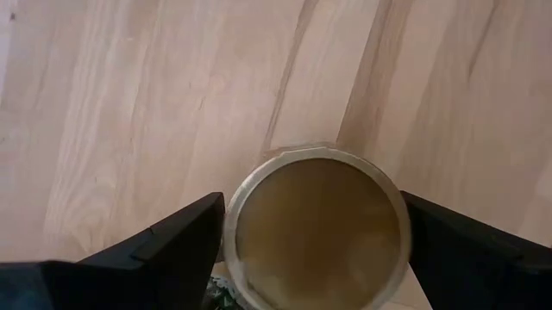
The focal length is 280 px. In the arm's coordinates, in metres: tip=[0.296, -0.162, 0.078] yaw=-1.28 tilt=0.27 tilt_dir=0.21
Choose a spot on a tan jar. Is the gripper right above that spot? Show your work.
Tan jar: pixel (315, 250)
Where the gripper would land: (303, 206)
Gap right in the picture ≈ 0.002 m
Gap up in the picture ≈ -0.011 m
Picture right, in the arm's axes = (cos(yaw), sin(yaw)) = (cos(-1.28), sin(-1.28)) = (0.287, -0.958)
Picture up, in the arm's axes = (-sin(yaw), cos(yaw)) = (0.958, 0.287)
Move = gap right * picture right + gap up * picture up = 0.002 * (0.287, -0.958) + (-0.011) * (0.958, 0.287) = (-0.010, -0.005) m
Goal = tip + move = (0.296, -0.162) + (-0.010, -0.005) = (0.286, -0.167) m
Distance to move = sqrt((-0.010)^2 + (-0.005)^2) = 0.011 m
Lined up (within 0.02 m)? 0.011 < 0.02, so yes
